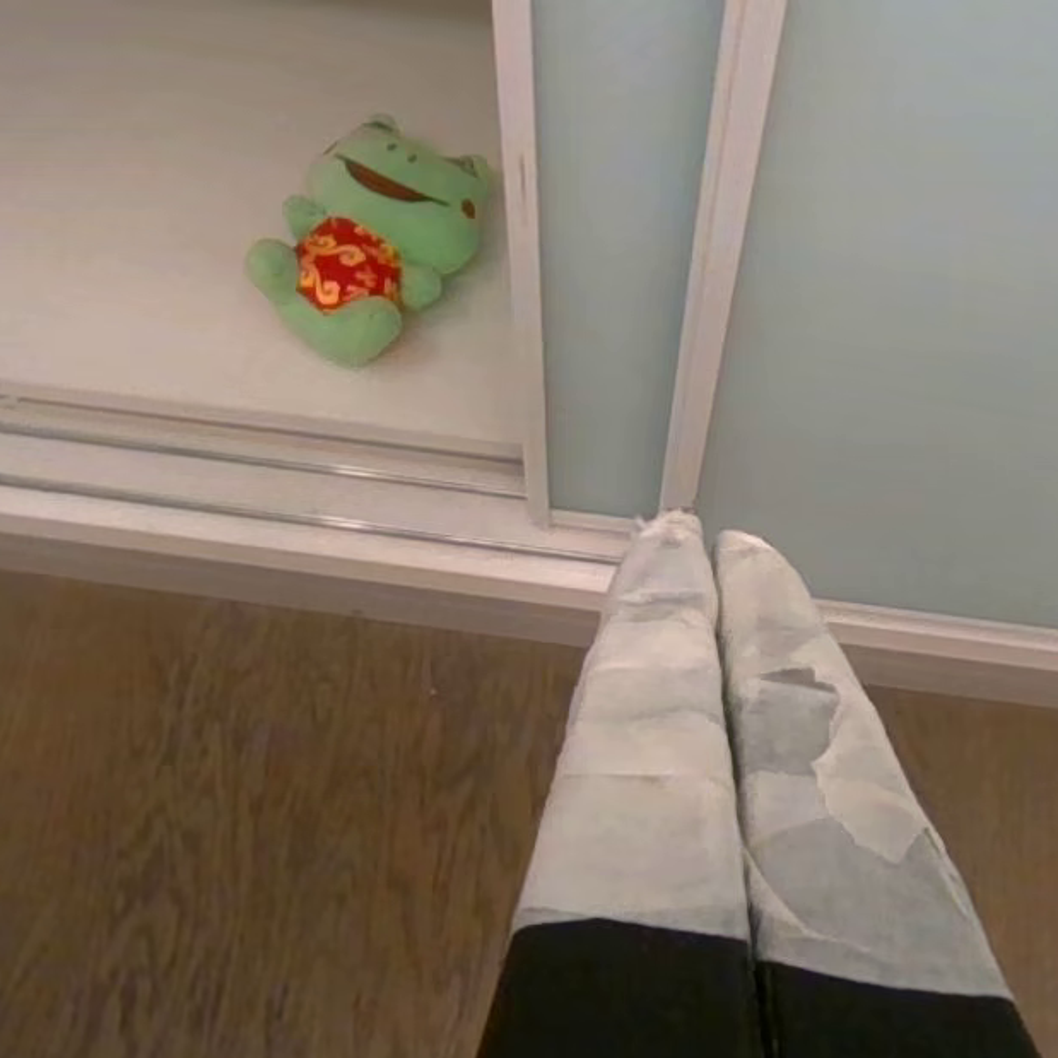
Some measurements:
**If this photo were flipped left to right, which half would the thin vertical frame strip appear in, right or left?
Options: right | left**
left

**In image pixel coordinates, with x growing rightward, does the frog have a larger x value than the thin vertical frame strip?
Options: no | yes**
no

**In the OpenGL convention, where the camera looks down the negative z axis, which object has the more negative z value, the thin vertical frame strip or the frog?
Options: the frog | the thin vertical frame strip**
the frog

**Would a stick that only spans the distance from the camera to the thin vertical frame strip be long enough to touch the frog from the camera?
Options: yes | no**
no

